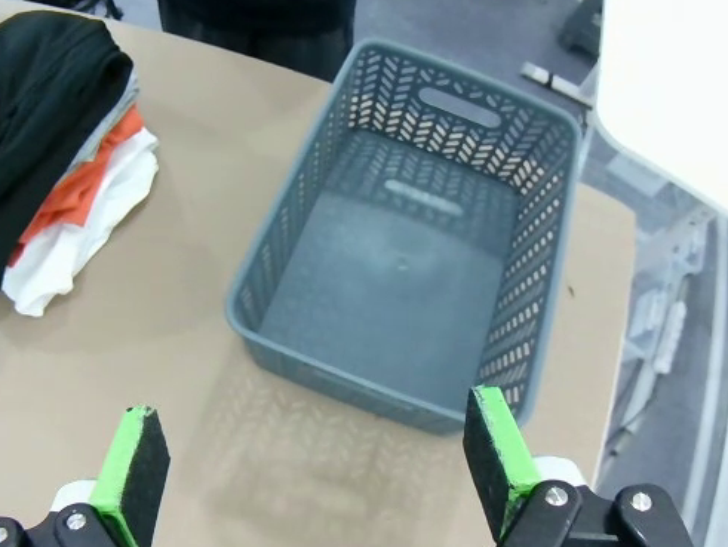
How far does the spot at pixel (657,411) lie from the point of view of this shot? Around 143.6 centimetres.
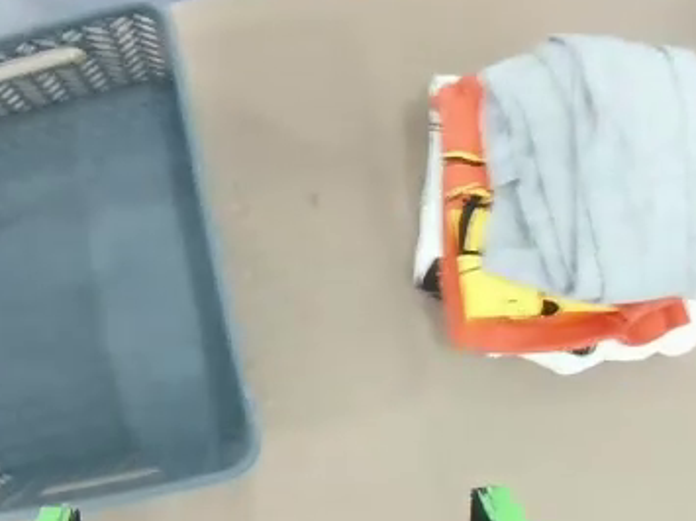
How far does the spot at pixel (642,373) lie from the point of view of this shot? Around 55.5 centimetres.
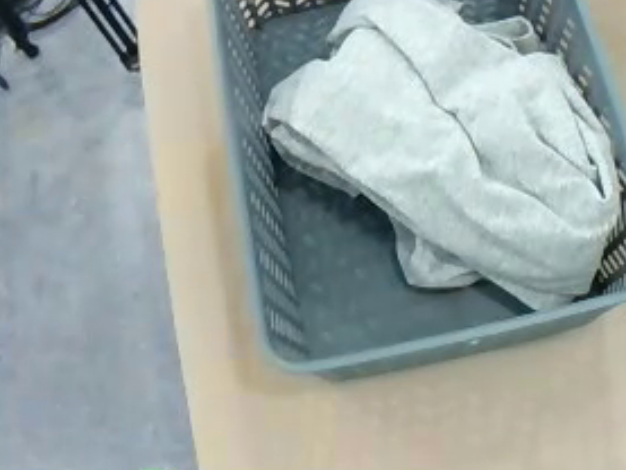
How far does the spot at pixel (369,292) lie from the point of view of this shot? Around 54.5 centimetres.
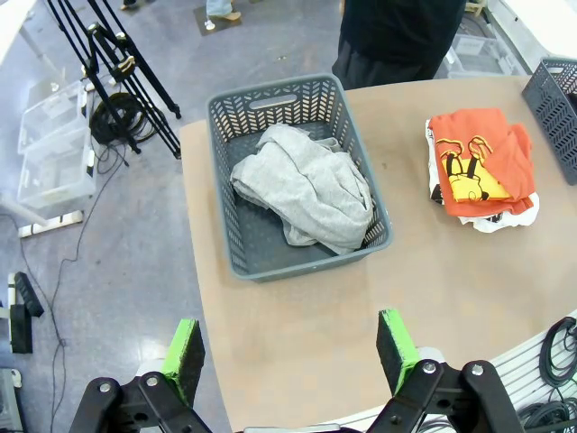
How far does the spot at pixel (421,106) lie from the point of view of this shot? Around 63.0 centimetres.
